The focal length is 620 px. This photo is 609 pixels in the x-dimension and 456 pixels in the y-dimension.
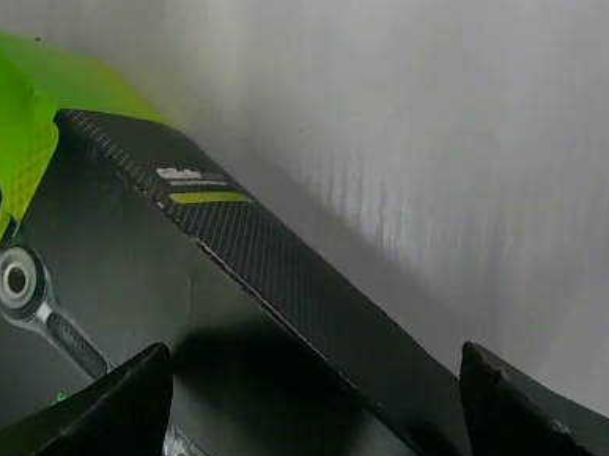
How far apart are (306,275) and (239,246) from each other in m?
0.02

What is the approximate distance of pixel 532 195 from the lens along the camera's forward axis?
167 mm

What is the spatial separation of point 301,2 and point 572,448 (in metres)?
0.15

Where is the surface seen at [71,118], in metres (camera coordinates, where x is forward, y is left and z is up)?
(0.163, 0.060, 0.028)

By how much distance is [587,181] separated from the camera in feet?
0.53

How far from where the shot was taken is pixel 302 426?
0.14 meters

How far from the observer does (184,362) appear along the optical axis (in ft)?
0.49

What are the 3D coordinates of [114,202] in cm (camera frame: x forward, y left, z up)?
(15.7, 4.8, 0.6)

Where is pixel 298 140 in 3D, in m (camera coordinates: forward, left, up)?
(0.194, 0.002, 0.027)

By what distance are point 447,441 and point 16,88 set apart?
0.14m

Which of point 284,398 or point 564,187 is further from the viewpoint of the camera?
point 564,187

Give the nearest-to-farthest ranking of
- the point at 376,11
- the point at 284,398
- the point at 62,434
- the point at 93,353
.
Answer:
the point at 62,434 → the point at 284,398 → the point at 93,353 → the point at 376,11

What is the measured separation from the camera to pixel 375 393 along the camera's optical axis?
0.439ft

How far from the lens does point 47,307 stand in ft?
0.55

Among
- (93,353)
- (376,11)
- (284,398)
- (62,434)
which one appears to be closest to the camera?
(62,434)

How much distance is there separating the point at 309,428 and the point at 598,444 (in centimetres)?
6.8

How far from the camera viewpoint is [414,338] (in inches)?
7.10

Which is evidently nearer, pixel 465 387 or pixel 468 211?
pixel 465 387

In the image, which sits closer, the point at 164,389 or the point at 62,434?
the point at 62,434

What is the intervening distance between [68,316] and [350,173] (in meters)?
0.09

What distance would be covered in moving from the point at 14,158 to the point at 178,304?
0.07 meters

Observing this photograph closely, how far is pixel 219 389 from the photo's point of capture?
5.73 inches

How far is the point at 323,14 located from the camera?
0.625 feet
